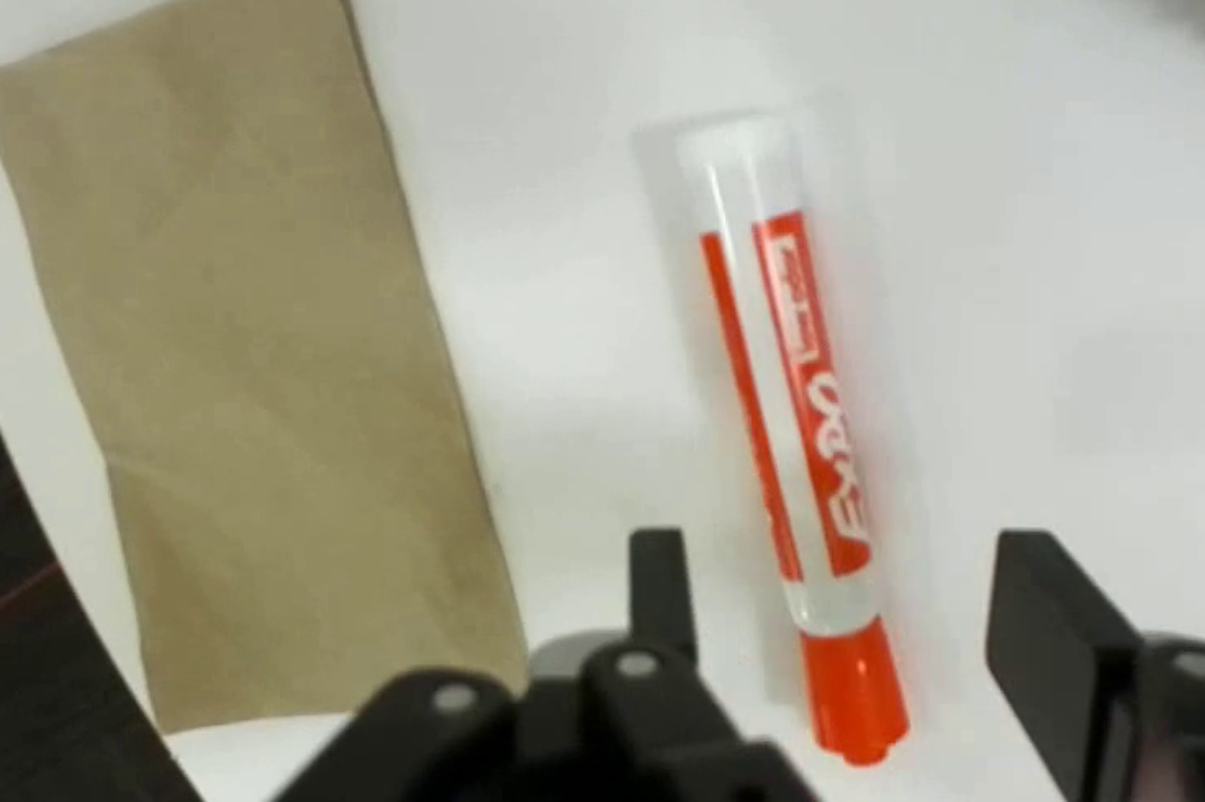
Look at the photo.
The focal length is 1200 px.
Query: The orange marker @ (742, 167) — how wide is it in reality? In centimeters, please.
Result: 1.6 cm
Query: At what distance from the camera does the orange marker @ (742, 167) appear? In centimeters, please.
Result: 20.2 cm
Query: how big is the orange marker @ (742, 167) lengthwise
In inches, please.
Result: 4.6 in
